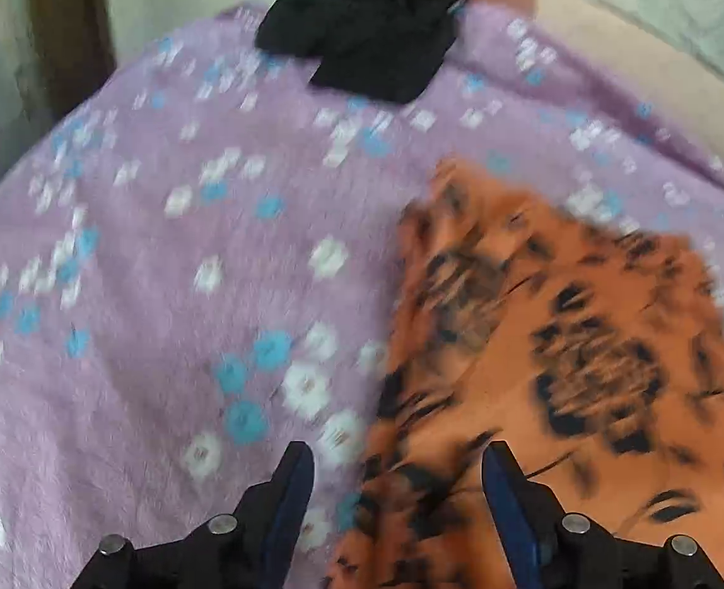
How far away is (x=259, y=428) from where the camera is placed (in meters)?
0.175

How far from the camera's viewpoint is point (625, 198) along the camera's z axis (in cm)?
35.6

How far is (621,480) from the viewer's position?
0.397ft

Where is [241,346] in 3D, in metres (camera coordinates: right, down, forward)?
(-0.066, 0.027, 0.203)

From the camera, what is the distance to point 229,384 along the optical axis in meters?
0.189

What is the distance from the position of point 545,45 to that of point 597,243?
406 mm

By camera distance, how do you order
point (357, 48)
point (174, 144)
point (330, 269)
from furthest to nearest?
point (357, 48) → point (174, 144) → point (330, 269)

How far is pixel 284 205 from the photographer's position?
278mm

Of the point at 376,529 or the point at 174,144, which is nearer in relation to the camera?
the point at 376,529

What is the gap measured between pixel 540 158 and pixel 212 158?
327 mm

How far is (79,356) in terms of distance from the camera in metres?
0.188

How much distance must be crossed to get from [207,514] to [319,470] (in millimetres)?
58

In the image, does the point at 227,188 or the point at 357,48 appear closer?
the point at 227,188

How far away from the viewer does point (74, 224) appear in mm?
260

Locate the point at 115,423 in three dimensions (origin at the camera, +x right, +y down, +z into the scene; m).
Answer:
(-0.133, 0.062, 0.167)

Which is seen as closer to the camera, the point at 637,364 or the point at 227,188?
the point at 637,364

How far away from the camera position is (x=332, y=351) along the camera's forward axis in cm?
20.6

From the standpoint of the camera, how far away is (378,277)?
0.242 metres

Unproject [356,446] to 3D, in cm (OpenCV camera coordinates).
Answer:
(-0.4, 7.2, 17.5)

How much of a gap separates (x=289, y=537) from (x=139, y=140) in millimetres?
412

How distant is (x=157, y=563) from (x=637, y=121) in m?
0.664

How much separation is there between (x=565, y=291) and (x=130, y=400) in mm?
236

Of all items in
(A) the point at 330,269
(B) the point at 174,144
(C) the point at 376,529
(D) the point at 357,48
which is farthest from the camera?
(D) the point at 357,48
